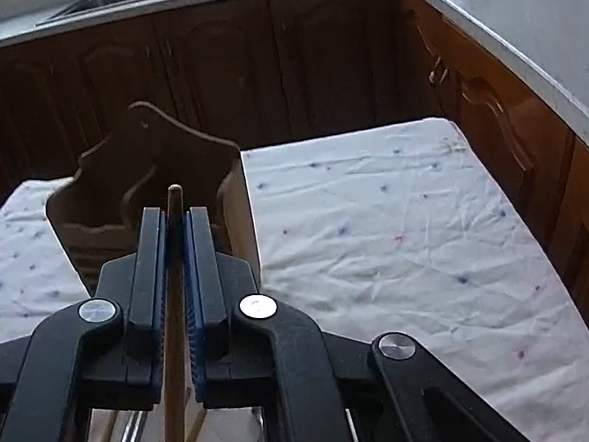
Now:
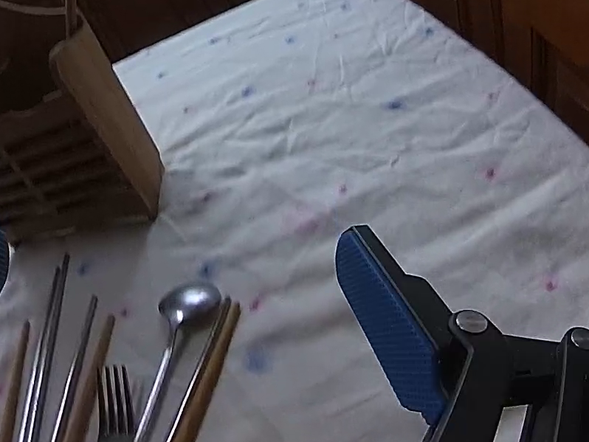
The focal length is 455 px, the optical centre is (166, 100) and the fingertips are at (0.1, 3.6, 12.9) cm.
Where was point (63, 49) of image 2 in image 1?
[227, 185]
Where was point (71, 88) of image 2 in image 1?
[227, 224]
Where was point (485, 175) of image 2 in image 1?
[517, 355]
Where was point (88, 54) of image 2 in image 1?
[239, 188]
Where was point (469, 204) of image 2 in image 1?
[500, 375]
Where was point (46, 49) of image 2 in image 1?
[212, 181]
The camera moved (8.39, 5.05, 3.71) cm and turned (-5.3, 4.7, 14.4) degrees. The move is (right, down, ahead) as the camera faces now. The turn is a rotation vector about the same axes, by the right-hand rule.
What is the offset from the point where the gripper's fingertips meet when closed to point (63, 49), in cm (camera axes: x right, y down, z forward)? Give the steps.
In image 1: (227, 185)
Lens distortion: small
Corrected for the turn = (227, 185) rotated by (5.3, -4.7, -14.4) degrees = (203, 129)
Parallax in x = 203 − 63 = 140 px
Pixels from centre = 203 − 166 = 37 px
Depth = (focal length × move right − pixels from centre × move ahead) / parallax = (455 × 8.39 − 37 × 3.71) / 140 = (3817.45 − 137.27) / 140 = 3680.18 / 140 = 26.3 cm
Right of the camera ≈ -6.1 cm
Down from the camera ≈ -3.1 cm
From the fingertips = (right, down, depth) − fingertips = (-6.1, -3.1, 26.3) − (0.1, 3.6, 12.9) = (-6.2, -6.7, 13.4) cm
Between the fingers? no
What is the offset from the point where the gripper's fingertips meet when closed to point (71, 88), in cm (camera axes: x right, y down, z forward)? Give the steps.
In image 1: (227, 224)
Lens distortion: small
Corrected for the turn = (227, 224) rotated by (5.3, -4.7, -14.4) degrees = (212, 165)
Parallax in x = 212 − 71 = 141 px
Pixels from centre = 212 − 166 = 46 px
Depth = (focal length × move right − pixels from centre × move ahead) / parallax = (455 × 8.39 − 46 × 3.71) / 141 = (3817.45 − 170.66) / 141 = 3646.79 / 141 = 25.9 cm
Right of the camera = (x − centre x) × depth / focal length = (71 − 166) × 25.9 / 455 = -5.4 cm
Down from the camera = (y − centre y) × depth / focal length = (88 − 100) × 25.9 / 455 = -0.7 cm
From the fingertips = (right, down, depth) − fingertips = (-5.4, -0.7, 25.9) − (0.1, 3.6, 12.9) = (-5.5, -4.3, 13.0) cm
Between the fingers? no
